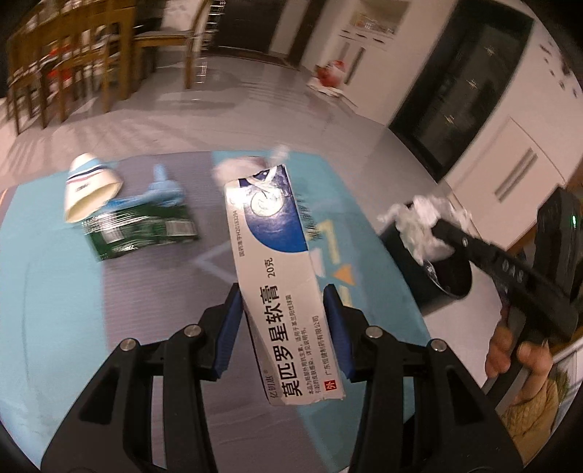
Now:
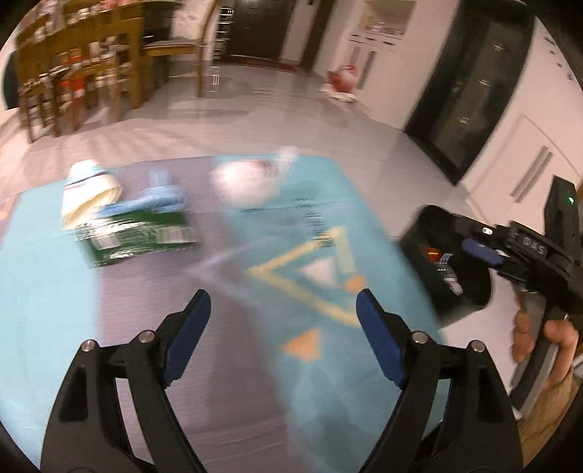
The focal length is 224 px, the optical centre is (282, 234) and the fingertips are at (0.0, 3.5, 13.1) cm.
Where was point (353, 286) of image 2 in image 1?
[339, 276]
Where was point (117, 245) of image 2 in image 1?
[122, 238]
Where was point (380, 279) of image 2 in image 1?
[364, 270]
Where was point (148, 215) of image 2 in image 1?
[152, 210]
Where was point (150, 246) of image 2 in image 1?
[153, 239]
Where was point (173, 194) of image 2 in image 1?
[174, 189]
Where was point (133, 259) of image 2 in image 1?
[137, 252]
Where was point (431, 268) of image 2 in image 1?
[410, 261]
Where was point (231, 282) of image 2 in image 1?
[230, 273]
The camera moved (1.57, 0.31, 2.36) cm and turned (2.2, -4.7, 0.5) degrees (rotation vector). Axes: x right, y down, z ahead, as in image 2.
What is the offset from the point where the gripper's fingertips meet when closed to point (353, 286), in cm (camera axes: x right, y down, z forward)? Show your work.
In image 1: (339, 276)
Lens distortion: small
Corrected for the turn = (339, 276) rotated by (-2.2, 4.7, -0.5) degrees = (360, 286)
Shift in x = 360 − 353 = 7 px, too small to triangulate
Depth ≈ 24.8 cm
Right of the camera ≈ 8.3 cm
Down from the camera ≈ 6.2 cm
From the fingertips = (right, down, depth) − fingertips = (8.3, 6.2, 24.8) − (0.0, 3.5, 13.1) = (8.3, 2.7, 11.7) cm
Would closing now pinch that exact spot? no
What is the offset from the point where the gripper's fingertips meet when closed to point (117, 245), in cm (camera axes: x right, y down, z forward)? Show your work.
In image 1: (122, 238)
Lens distortion: too large to triangulate
Depth ≈ 19.7 cm
Right of the camera ≈ -18.2 cm
Down from the camera ≈ 1.2 cm
From the fingertips = (right, down, depth) − fingertips = (-18.2, 1.2, 19.7) − (0.0, 3.5, 13.1) = (-18.2, -2.3, 6.6) cm
Would closing now pinch that exact spot? no
